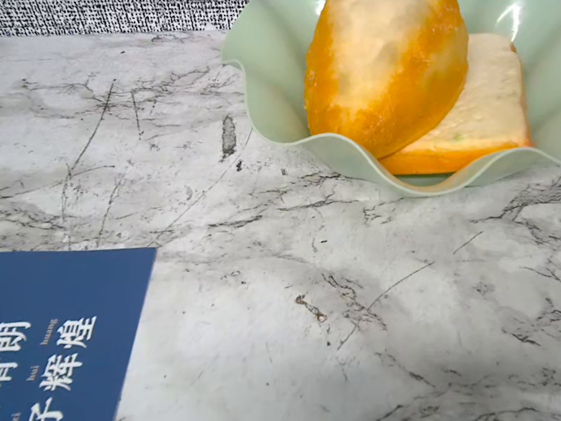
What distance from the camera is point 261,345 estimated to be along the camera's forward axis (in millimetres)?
189

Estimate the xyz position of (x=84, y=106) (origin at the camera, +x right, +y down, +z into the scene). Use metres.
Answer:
(-0.141, -0.071, 0.342)

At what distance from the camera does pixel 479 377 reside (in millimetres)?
163

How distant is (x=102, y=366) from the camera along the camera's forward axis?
0.195 metres

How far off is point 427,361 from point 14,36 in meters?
0.458

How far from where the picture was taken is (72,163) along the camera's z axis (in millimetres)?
296

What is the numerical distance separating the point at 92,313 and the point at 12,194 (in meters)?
0.112

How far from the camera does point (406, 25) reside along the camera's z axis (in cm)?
20.1

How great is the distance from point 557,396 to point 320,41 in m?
0.192

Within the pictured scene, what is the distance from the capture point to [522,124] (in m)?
0.202

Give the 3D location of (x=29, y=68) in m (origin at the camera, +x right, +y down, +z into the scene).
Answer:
(-0.205, -0.110, 0.395)

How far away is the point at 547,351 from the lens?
0.541ft

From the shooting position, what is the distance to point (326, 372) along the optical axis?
0.175 meters

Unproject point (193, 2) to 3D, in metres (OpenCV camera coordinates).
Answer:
(-0.071, -0.169, 0.389)

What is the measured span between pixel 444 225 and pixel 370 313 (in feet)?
0.215

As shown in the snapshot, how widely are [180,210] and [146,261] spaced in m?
0.036

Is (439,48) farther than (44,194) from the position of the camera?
No

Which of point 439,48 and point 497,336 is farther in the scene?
point 439,48

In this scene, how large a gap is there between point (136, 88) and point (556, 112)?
30.2 cm

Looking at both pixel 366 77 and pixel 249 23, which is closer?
pixel 366 77

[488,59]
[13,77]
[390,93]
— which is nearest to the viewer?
[390,93]

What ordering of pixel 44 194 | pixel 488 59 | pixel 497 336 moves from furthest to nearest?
pixel 44 194 > pixel 488 59 > pixel 497 336

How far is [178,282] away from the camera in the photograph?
0.721 ft
